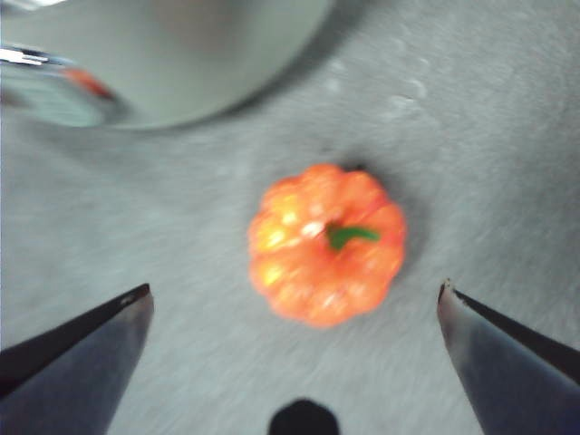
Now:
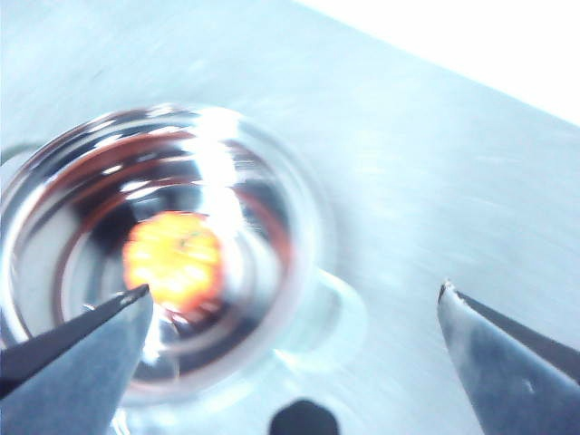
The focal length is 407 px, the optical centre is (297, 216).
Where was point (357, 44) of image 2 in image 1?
out of view
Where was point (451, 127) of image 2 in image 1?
out of view
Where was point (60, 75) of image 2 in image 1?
out of view
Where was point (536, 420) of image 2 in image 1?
on the gripper
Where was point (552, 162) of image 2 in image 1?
out of view
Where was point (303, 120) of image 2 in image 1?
out of view
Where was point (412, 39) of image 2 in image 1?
out of view
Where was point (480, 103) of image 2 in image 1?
out of view
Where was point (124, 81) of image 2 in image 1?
out of view
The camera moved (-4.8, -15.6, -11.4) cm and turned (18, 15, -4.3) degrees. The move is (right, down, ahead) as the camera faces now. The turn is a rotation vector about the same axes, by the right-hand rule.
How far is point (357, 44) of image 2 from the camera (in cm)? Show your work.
Match in image 1: out of view, so can't triangulate
Depth by eye ≈ 57.5 cm
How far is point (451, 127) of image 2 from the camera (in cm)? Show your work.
Match in image 1: out of view, so can't triangulate
Depth by eye ≈ 53.1 cm
